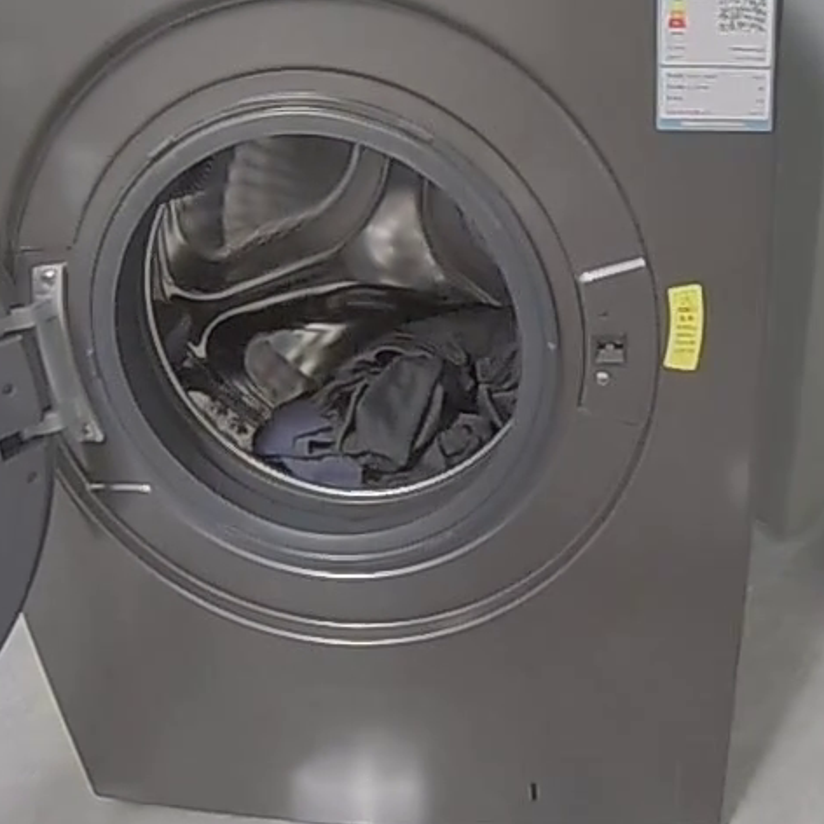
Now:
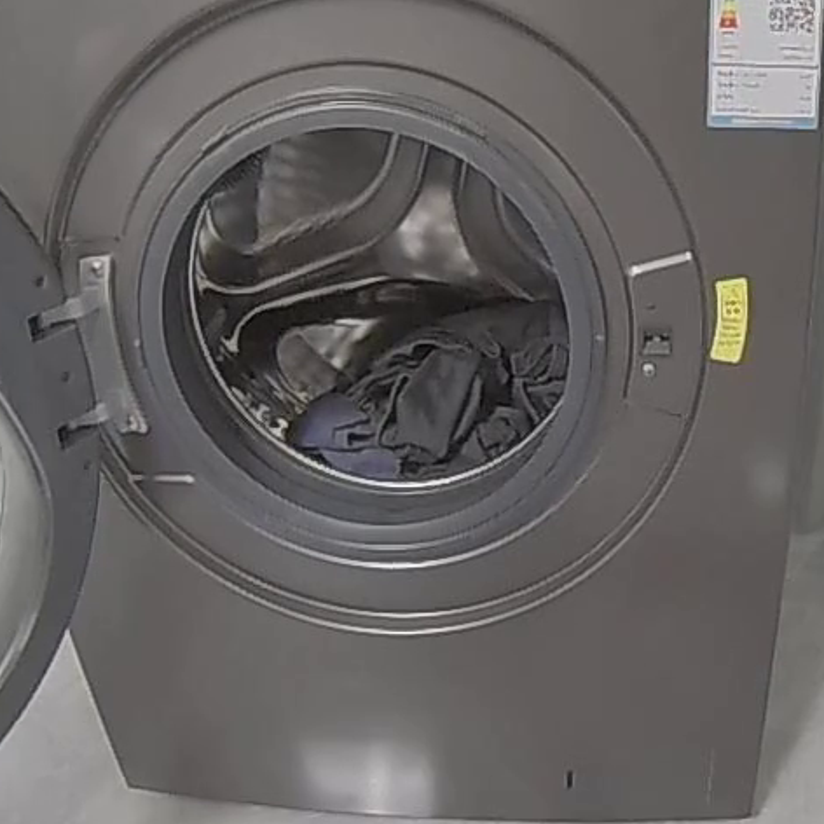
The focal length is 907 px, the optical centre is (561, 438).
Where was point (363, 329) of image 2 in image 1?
[333, 334]
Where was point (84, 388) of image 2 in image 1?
[35, 397]
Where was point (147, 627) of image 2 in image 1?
[108, 634]
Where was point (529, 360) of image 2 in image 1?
[495, 366]
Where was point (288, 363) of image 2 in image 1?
[257, 370]
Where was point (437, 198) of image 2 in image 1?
[402, 202]
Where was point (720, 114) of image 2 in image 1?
[669, 116]
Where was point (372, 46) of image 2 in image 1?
[317, 51]
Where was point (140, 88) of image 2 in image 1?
[88, 96]
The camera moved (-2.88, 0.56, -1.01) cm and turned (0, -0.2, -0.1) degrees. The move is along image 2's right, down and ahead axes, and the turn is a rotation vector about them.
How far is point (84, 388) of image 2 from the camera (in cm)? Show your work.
In image 1: (35, 397)
Lens distortion: too large to triangulate
Depth by eye ~ 57.6 cm
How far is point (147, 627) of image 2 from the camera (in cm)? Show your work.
In image 1: (108, 634)
Lens distortion: too large to triangulate
Depth by eye ~ 71.2 cm
